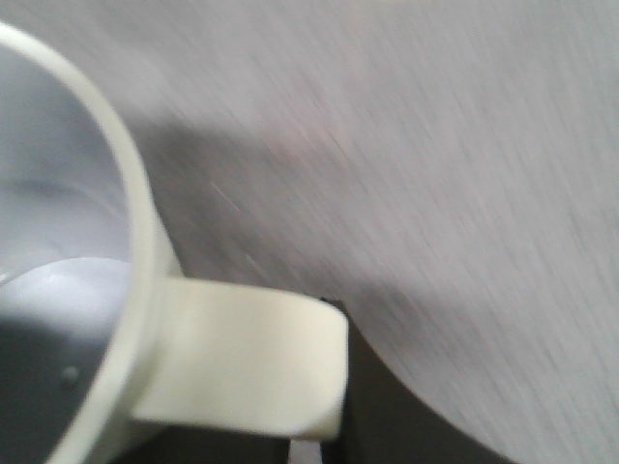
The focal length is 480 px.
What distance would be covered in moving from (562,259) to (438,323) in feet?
0.220

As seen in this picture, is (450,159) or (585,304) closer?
(585,304)

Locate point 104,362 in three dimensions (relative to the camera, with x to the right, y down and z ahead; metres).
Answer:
(-0.026, 0.018, 0.062)

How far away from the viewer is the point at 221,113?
9.69 inches

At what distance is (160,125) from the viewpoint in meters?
0.243

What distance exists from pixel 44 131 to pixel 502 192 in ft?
0.654

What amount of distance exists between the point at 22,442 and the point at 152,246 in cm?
11.0

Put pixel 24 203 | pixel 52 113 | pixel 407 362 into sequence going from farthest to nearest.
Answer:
pixel 407 362 → pixel 24 203 → pixel 52 113

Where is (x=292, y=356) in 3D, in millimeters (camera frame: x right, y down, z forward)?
(-2, 21, 75)

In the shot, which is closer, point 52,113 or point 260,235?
point 52,113

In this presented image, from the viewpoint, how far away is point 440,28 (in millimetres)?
278

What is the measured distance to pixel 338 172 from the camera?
23.4cm

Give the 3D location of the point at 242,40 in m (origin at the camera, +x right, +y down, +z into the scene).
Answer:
(-0.036, -0.101, 0.267)

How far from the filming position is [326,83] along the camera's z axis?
0.257m

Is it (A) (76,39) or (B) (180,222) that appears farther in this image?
(A) (76,39)

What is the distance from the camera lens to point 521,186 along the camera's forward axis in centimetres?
23.5

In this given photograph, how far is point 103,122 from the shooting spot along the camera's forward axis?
0.076 meters

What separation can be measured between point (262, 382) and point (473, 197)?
18.6 centimetres

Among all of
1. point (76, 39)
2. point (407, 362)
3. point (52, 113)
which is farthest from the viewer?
point (76, 39)

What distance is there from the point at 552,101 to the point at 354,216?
0.131m

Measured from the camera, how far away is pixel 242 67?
25.9 centimetres

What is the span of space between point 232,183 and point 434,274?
10.3cm

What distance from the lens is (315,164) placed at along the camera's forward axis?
235 mm
